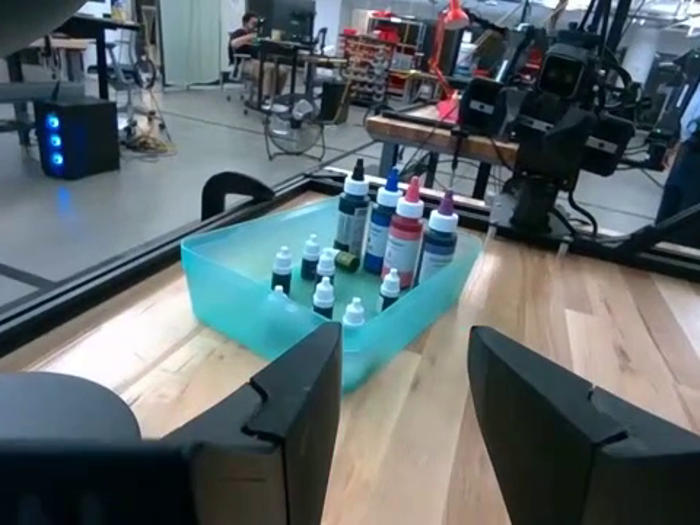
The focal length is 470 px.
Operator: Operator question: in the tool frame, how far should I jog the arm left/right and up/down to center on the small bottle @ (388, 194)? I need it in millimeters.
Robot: To line the gripper up with the small bottle @ (388, 194) in its own frame, it should move 8 millimeters right and 49 millimeters down.
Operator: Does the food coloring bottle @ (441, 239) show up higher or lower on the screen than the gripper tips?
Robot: In the picture, the food coloring bottle @ (441, 239) appears higher than the gripper tips.
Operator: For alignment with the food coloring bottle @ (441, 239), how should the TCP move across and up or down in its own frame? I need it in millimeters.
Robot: Move the gripper 59 millimeters right and 81 millimeters down.
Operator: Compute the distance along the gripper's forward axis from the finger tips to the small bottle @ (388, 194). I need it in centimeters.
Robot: 42.8 centimeters in the pointing direction.
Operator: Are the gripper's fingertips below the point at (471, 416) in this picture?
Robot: No.
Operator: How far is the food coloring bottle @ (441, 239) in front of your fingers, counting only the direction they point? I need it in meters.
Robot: 0.359 meters ahead.
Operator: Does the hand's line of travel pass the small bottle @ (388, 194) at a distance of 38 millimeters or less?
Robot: no
